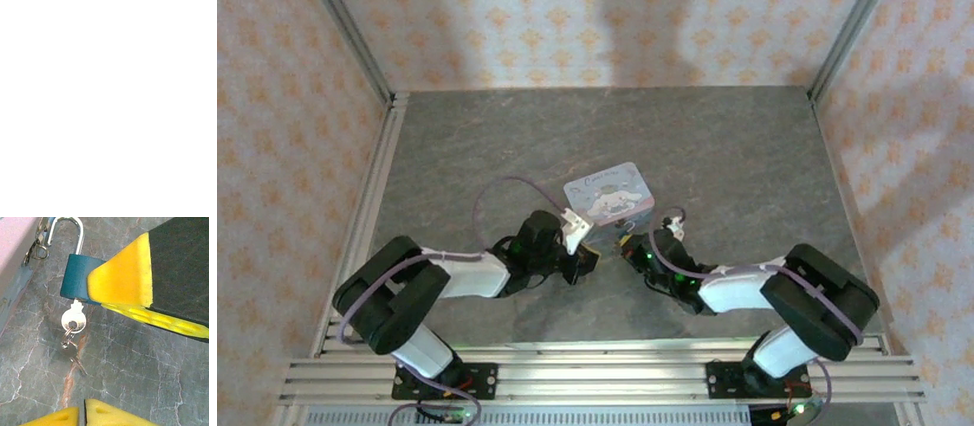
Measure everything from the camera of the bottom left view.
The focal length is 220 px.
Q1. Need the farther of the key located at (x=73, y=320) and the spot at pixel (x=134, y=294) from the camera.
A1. the key located at (x=73, y=320)

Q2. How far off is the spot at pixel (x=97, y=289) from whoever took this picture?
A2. approx. 0.115 m

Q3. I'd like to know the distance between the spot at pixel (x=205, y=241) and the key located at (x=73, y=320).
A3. approx. 0.074 m

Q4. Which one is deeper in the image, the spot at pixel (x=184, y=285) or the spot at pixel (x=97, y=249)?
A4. the spot at pixel (x=97, y=249)

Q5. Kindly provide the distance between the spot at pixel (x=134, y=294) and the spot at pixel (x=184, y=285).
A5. approx. 0.021 m

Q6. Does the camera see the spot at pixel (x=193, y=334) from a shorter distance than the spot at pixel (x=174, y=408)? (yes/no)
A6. yes

